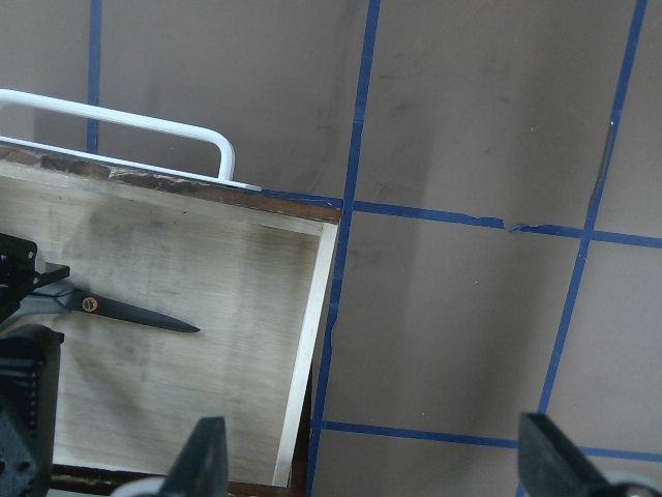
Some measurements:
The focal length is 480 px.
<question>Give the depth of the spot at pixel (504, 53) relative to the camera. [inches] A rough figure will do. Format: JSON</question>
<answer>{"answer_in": 17}</answer>
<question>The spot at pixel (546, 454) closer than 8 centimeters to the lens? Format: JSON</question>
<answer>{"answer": false}</answer>
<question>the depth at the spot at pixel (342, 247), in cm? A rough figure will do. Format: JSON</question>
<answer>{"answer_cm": 47}</answer>
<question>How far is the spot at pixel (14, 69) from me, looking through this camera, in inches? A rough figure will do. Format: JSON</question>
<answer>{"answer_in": 17}</answer>
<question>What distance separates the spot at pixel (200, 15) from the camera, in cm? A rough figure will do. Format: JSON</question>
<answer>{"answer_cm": 42}</answer>
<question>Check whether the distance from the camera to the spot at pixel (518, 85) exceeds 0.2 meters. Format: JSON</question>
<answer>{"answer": true}</answer>
